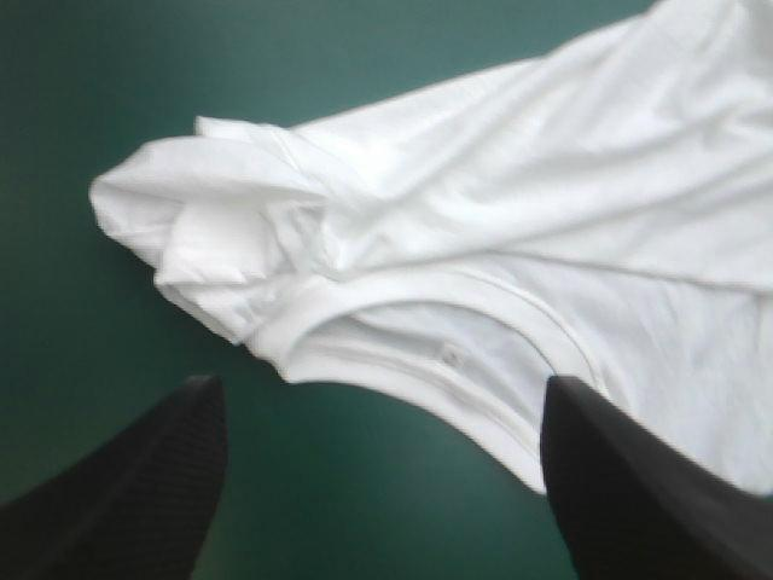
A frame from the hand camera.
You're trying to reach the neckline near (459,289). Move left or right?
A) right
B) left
A
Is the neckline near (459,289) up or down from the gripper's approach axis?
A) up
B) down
B
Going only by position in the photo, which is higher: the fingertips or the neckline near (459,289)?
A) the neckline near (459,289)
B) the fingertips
A
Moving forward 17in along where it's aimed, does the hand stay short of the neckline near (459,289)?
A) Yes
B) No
B
